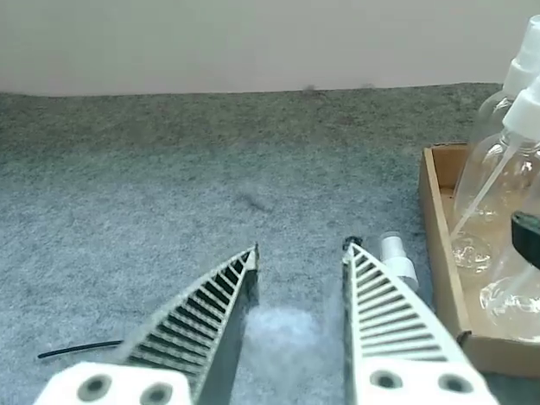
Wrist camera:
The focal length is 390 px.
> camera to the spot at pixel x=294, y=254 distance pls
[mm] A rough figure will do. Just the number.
286
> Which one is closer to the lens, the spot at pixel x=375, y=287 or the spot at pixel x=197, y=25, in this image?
spot at pixel x=375, y=287
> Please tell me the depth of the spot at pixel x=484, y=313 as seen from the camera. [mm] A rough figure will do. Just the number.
237
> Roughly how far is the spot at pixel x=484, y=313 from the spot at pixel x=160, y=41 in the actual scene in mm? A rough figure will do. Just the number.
403
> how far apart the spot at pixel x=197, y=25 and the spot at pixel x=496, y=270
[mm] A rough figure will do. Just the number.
361
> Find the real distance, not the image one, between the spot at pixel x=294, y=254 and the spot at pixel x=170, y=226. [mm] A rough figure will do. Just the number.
106
